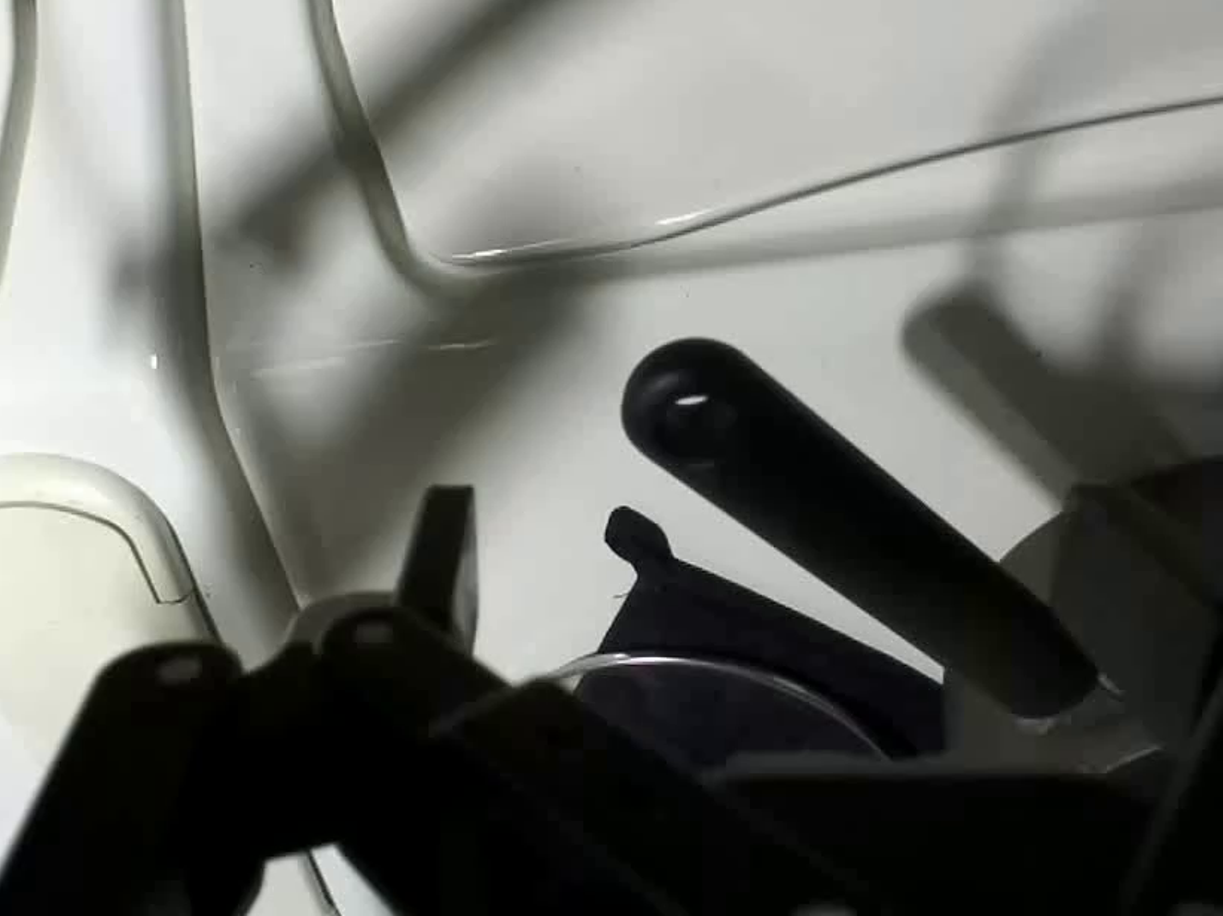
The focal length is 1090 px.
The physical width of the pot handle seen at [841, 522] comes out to three centimetres.
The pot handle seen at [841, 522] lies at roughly twenty-two centimetres from the camera.
